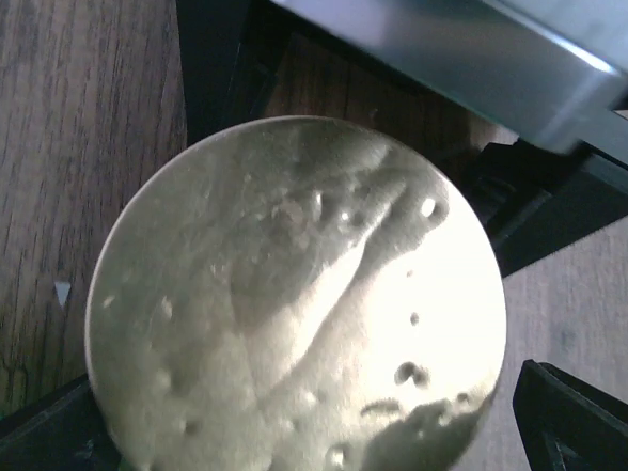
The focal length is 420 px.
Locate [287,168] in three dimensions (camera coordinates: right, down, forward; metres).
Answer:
(-0.005, -0.014, 0.086)

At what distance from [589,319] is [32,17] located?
0.237 m

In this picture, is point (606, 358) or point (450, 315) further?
point (606, 358)

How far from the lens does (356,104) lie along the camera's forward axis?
6.29 inches

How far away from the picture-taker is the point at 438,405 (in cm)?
8.4

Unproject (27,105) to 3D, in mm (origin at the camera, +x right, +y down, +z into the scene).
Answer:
(-99, -45, 145)

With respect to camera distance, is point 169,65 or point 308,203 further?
point 169,65

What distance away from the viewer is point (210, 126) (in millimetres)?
111

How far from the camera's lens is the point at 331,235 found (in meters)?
0.085

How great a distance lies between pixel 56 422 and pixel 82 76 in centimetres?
12.3

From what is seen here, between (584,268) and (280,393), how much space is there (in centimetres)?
14.4

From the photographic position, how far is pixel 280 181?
8.5cm

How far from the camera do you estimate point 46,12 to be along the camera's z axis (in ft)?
0.490

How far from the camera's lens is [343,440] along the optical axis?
0.265 ft

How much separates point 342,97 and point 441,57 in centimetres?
12.1

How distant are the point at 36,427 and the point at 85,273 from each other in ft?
0.272

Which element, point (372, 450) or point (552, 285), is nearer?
point (372, 450)

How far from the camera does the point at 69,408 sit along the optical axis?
0.246ft

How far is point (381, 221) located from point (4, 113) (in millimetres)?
139

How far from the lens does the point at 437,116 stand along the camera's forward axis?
0.163 meters

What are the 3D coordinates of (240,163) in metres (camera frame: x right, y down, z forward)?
(-0.015, -0.014, 0.084)
